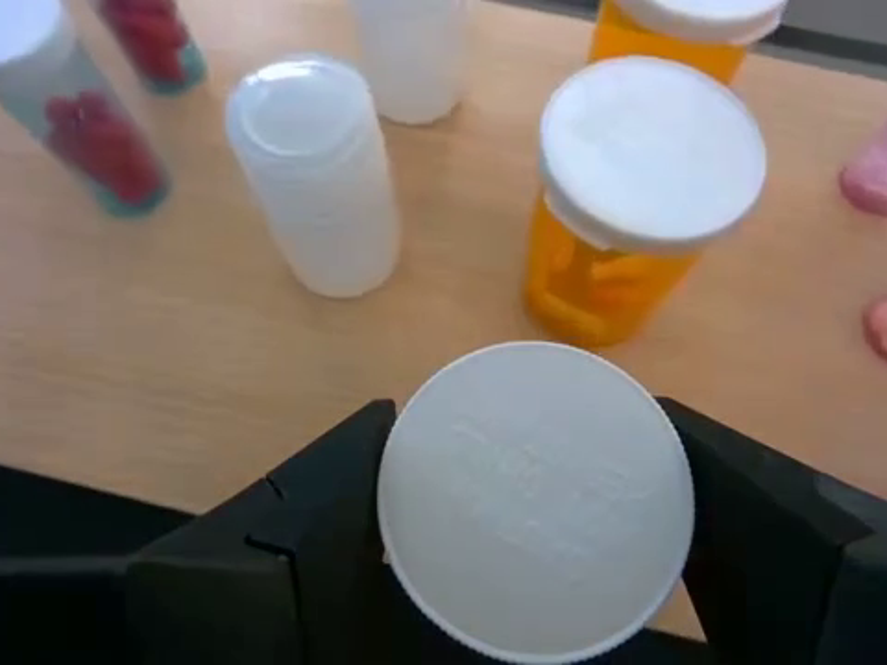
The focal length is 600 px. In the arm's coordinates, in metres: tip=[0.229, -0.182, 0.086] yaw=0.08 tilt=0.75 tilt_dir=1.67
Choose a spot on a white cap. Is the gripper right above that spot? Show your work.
White cap: at (534, 499)
Spot straight below the gripper: (537, 433)
Error right in the picture ≈ -0.003 m
Error up in the picture ≈ -0.015 m
Picture right, in the arm's axes = (cos(yaw), sin(yaw)) = (cos(0.08), sin(0.08)) = (0.997, 0.080)
Picture up, in the arm's axes = (-sin(yaw), cos(yaw)) = (-0.080, 0.997)
Move = error right × picture right + error up × picture up = -0.003 × (0.997, 0.080) + (-0.015) × (-0.080, 0.997) = (-0.002, -0.015) m
Target = tip + move = (0.229, -0.182) + (-0.002, -0.015) = (0.227, -0.197) m
Length of the move = √((-0.002)² + (-0.015)²) = 0.015 m
Lined up (within 0.02 m)? 0.015 < 0.02, so yes
